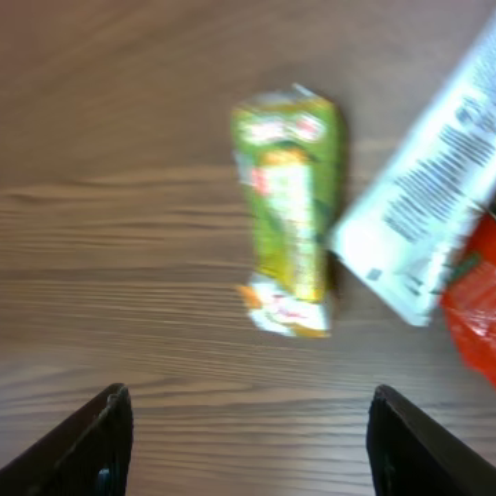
what's the in-plane offset to the green packet located at (284, 123) from the tool tip's line
[inches] Digits only. Positive means left and down.

(-0.7, -1.3)

Is the green packet located at (284, 123) beyond where the jaws end up after a 20 inches advance along their pointing direction? Answer yes or no.

no

